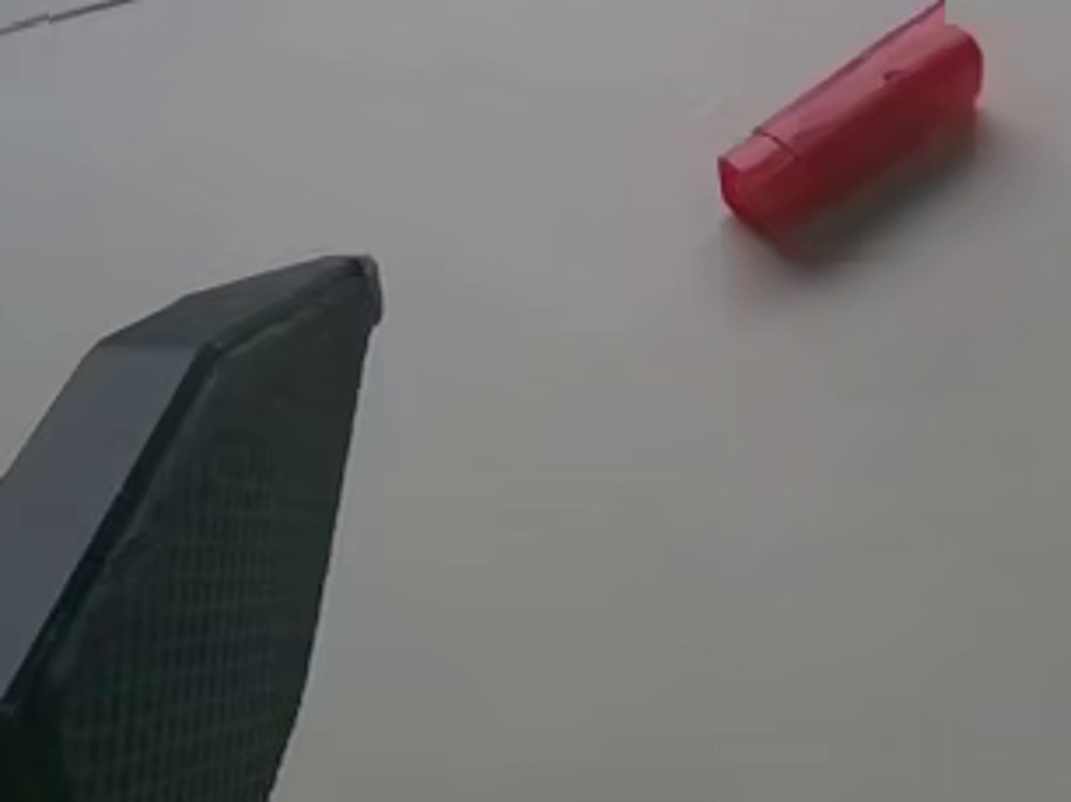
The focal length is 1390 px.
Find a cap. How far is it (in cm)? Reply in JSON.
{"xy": [848, 124], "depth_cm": 16.6}
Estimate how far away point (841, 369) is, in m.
0.156
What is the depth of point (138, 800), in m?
0.063
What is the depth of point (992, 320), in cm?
15.9
